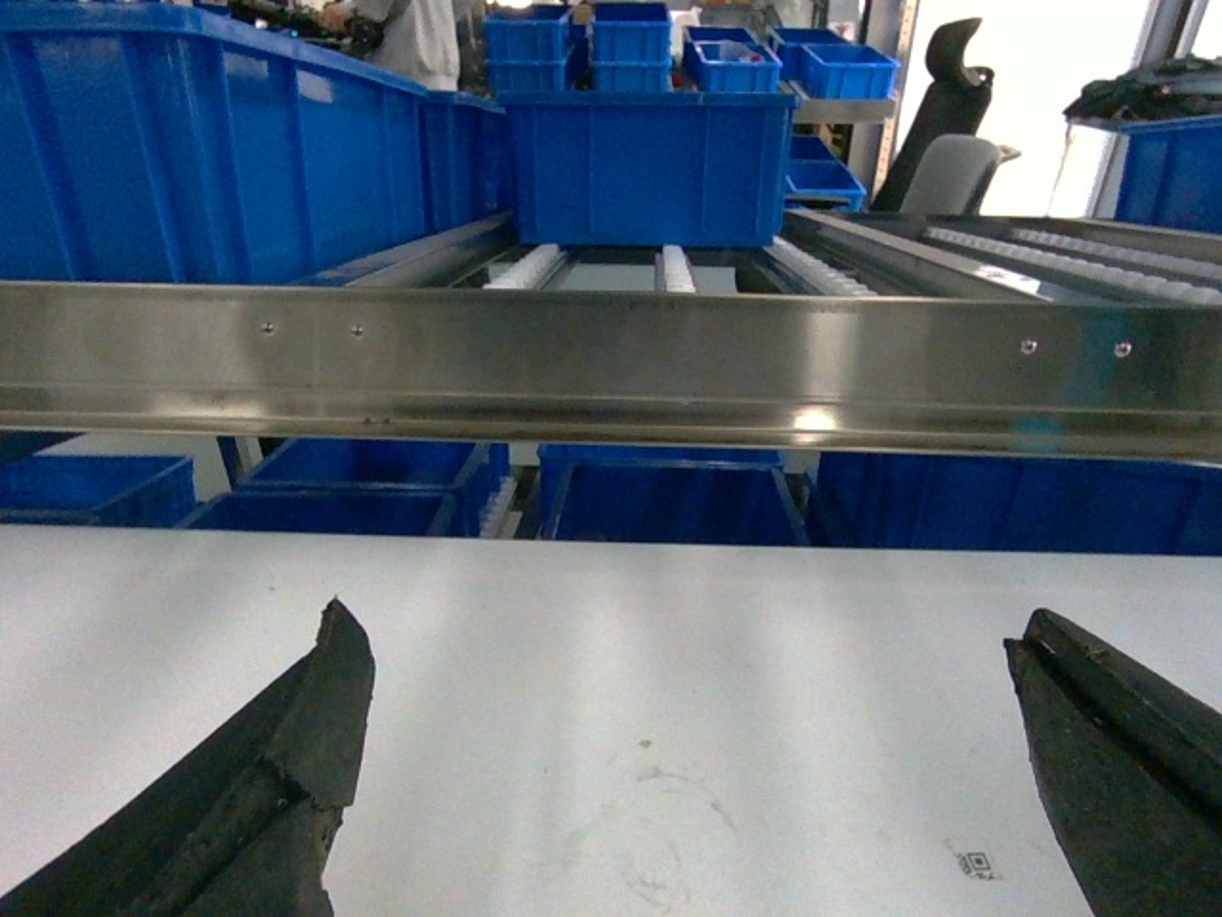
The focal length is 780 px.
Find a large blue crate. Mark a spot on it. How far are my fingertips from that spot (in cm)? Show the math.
Where the fingertips would meet: at (693, 653), depth ≈ 10.0 cm
Large blue crate: at (596, 153), depth ≈ 88.4 cm
Forward = object depth - fingertip depth = 88.4 - 10.0 = 78.4 cm
Right of the fingertips ≈ -4.2 cm
Down from the fingertips ≈ -39.5 cm
Straight-line distance = √(forward² + right² + down²) = √(78.4² + (-4.2)² + (-39.5)²) = 87.9 cm
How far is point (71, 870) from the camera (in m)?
0.069
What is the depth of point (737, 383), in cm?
49.8
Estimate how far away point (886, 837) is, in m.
0.359
